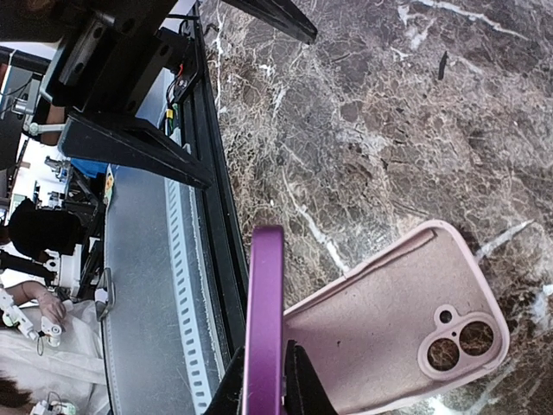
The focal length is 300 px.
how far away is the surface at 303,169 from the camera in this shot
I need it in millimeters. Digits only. 203
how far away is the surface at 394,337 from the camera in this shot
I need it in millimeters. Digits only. 132
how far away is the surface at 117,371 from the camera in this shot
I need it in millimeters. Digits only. 451
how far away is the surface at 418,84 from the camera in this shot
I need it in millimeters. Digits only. 146
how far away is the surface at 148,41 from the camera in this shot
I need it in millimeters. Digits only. 139
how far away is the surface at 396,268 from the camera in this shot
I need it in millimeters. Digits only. 141
